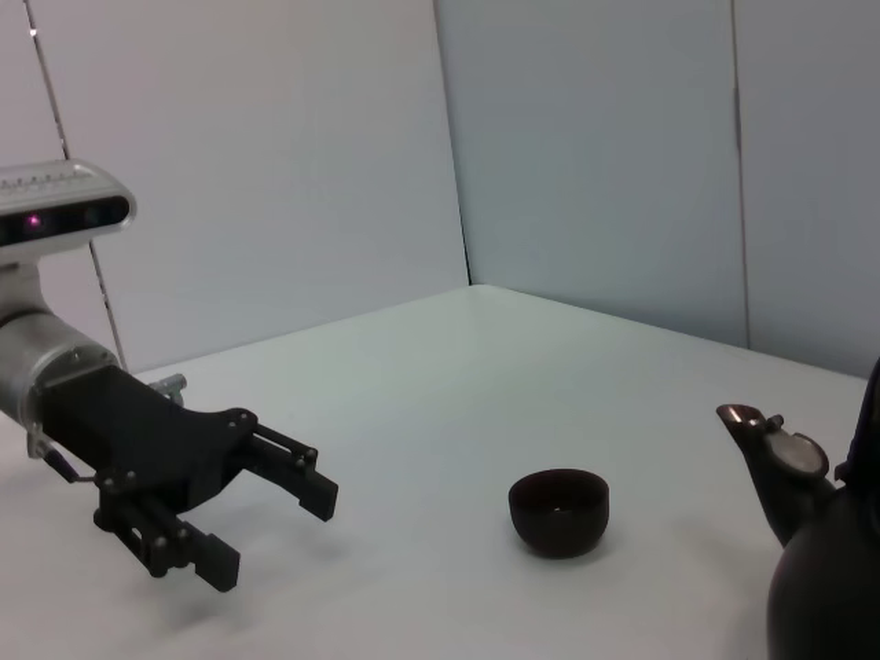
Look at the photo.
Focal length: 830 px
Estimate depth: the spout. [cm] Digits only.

33.9

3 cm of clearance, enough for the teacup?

no

